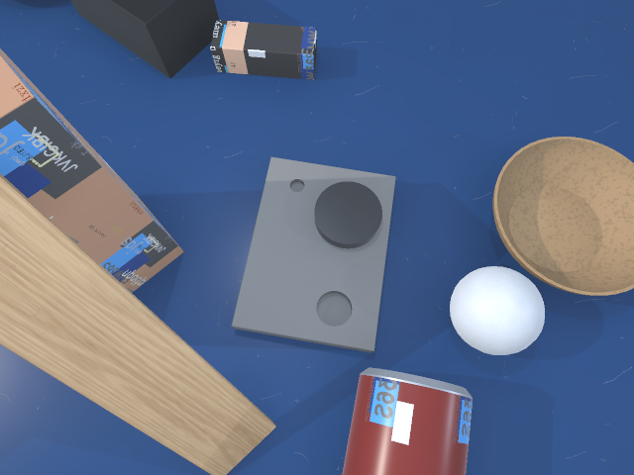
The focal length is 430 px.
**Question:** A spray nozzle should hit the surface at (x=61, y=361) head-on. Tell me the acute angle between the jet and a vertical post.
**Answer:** Approximately 54 deg

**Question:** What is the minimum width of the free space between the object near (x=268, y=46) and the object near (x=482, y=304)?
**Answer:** Approximately 0.207 m

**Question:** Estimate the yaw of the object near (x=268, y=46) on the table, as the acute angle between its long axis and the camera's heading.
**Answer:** Approximately 86 deg

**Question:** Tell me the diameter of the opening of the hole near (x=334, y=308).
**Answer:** Approximately 0.024 m

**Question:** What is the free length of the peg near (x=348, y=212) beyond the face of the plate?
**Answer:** Approximately 0.010 m

